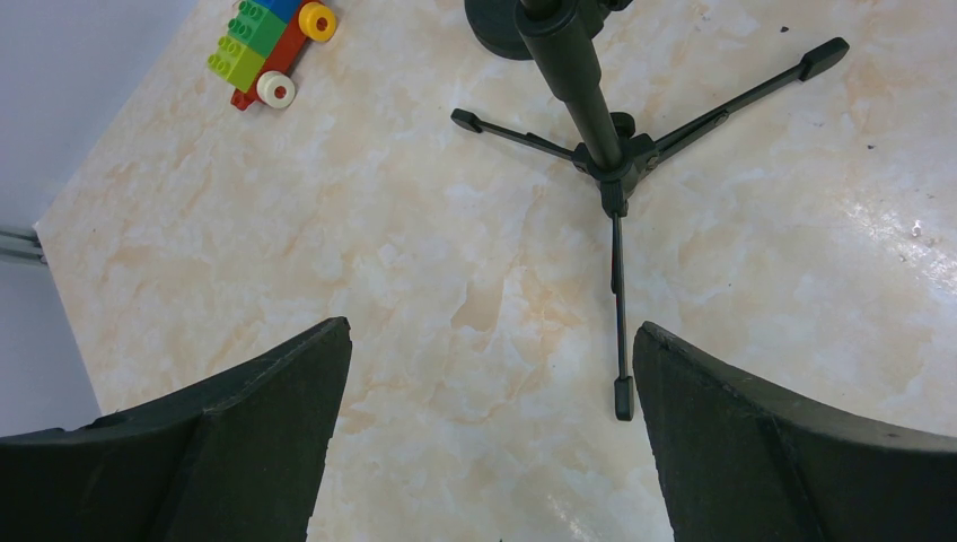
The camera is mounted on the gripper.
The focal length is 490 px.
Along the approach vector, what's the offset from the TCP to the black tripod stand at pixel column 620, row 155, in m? 0.106 metres forward.
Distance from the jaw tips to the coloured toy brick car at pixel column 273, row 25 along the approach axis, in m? 0.307 metres in the pointing direction.
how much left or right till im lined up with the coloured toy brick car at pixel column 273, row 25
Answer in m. 0.166 metres to the left, approximately.
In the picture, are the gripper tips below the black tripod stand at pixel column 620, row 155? Yes.
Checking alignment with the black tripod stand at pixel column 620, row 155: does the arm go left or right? Easy: right.
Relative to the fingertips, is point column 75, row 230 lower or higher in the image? Point column 75, row 230 is higher in the image.
